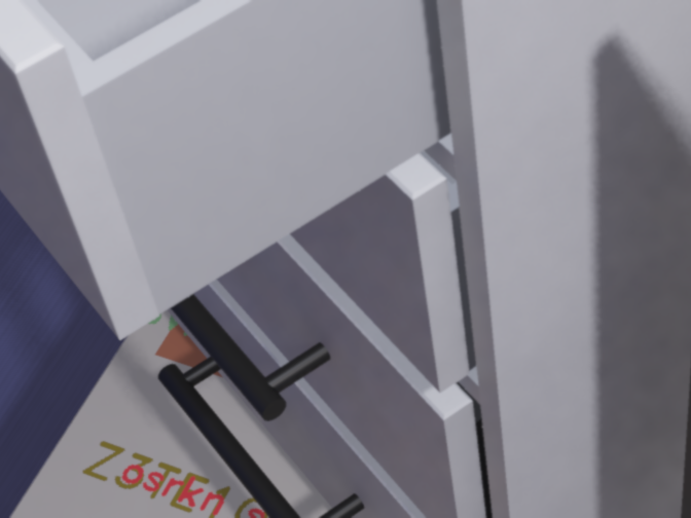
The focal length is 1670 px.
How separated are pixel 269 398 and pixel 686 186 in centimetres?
18.3

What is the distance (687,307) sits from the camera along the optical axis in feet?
1.870

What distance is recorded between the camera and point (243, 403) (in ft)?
2.749

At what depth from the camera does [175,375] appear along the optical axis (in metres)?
0.770

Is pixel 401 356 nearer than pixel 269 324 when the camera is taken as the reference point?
Yes

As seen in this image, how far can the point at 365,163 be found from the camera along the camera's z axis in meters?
0.446

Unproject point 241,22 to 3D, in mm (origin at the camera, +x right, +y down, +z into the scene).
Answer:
(-24, -55, 385)

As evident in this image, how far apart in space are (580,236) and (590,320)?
1.78 inches

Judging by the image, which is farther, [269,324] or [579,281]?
[269,324]

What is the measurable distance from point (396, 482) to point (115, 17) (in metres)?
0.236

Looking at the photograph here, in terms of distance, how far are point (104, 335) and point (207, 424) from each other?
1.698 ft

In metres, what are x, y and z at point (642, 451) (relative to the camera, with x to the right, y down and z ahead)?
(0.110, 0.072, 0.622)

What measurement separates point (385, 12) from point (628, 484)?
0.282 meters

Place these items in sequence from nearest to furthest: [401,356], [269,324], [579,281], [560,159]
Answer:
[560,159]
[579,281]
[401,356]
[269,324]

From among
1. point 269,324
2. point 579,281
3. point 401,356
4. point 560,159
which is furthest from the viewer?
point 269,324

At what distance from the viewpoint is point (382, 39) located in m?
0.418

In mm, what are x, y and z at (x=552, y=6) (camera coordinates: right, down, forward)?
(52, -64, 420)

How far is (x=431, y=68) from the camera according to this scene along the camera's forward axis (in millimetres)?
437

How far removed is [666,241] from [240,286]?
0.221m

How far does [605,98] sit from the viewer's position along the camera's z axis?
460 mm

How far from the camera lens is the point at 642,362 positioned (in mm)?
575

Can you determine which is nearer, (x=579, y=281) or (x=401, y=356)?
(x=579, y=281)

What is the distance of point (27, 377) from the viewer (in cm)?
116.8
